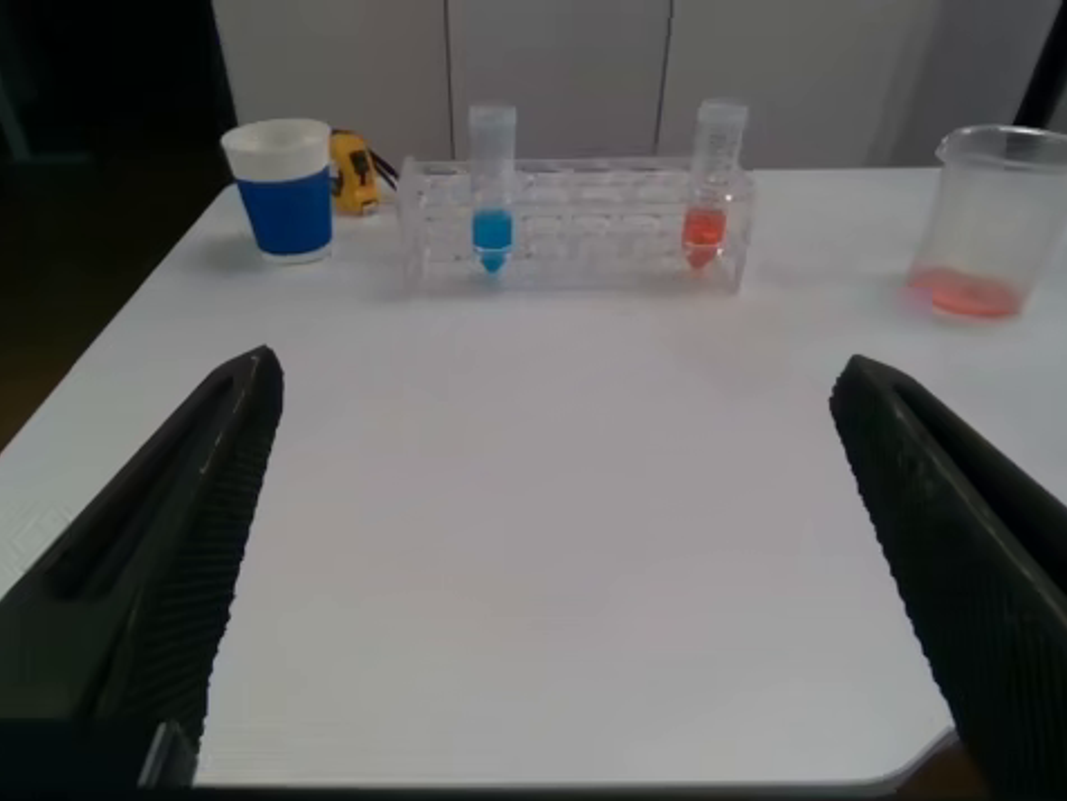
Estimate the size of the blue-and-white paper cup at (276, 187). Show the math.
Physical size ≈ 10.6 cm
Edge pixels: (276, 120), (276, 259)
Size in the image = 259 − 120 = 139 px
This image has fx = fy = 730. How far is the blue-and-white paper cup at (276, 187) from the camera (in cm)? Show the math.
Distance = focal length × physical size / size in the image = 730 × 10.6 / 139 = 55.7 cm
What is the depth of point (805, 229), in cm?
58.5
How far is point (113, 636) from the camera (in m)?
0.068
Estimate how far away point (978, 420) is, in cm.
38.9
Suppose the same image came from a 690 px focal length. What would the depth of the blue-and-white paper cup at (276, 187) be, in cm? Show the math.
Distance = focal length × physical size / size in the image = 690 × 10.6 / 139 = 52.6 cm
